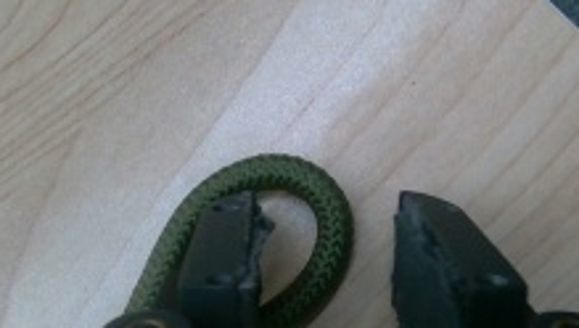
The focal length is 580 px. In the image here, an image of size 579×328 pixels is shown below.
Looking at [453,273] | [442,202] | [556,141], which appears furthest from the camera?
[556,141]

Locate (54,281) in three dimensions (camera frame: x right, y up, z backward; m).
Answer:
(-0.049, -0.025, -0.117)

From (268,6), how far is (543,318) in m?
0.082

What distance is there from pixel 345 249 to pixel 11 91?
80 mm

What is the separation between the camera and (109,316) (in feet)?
0.378

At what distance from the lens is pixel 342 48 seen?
120mm

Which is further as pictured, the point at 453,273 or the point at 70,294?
the point at 70,294

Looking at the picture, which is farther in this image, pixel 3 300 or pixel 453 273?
pixel 3 300

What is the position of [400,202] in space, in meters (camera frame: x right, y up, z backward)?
(0.021, -0.007, -0.110)

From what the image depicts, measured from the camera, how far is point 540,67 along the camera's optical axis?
0.115 m

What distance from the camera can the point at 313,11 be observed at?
4.78 inches

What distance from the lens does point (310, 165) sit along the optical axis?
0.113 metres

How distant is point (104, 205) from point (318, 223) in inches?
1.78

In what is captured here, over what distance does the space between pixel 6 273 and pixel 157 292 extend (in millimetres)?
49

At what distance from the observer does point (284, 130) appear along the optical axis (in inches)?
4.64

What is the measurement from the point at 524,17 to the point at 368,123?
0.037 meters

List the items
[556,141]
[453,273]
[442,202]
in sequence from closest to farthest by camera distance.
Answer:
[453,273] < [442,202] < [556,141]

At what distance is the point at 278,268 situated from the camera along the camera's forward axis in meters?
0.113

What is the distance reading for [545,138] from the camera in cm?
11.2

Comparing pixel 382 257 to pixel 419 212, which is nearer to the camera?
pixel 419 212

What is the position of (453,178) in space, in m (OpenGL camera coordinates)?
(0.032, -0.003, -0.113)

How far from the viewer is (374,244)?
11.2cm

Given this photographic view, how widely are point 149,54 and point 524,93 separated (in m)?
0.077
